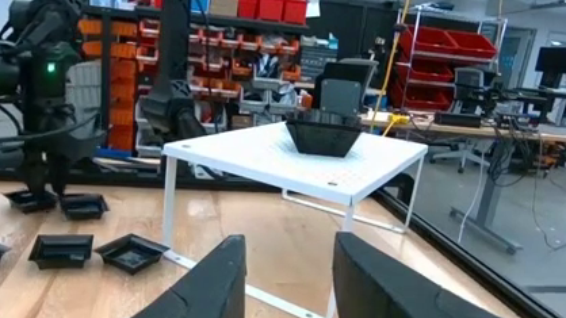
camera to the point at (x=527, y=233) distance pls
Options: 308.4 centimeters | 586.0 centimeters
308.4 centimeters
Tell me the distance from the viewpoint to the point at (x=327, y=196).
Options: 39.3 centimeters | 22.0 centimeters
39.3 centimeters
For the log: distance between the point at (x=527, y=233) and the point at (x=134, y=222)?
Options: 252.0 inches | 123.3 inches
123.3 inches
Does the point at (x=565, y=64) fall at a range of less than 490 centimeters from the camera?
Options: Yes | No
Yes
